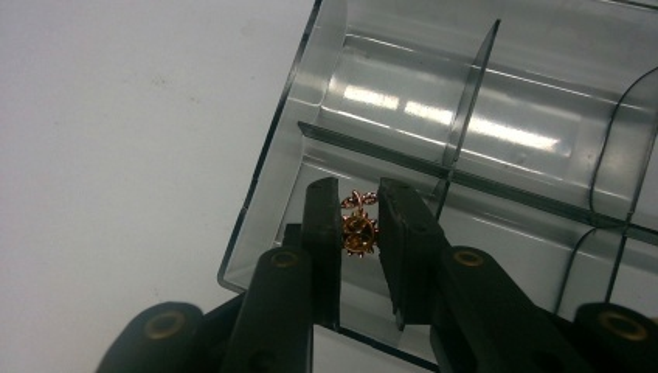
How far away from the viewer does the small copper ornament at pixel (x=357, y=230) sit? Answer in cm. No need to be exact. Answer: 10cm
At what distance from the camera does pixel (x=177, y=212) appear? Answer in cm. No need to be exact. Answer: 16cm
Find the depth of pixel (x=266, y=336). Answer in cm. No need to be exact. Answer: 5cm
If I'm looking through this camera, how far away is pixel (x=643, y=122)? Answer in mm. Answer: 130mm
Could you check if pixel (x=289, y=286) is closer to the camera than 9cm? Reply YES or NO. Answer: YES
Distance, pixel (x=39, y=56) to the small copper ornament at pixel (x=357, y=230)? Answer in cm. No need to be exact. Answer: 20cm
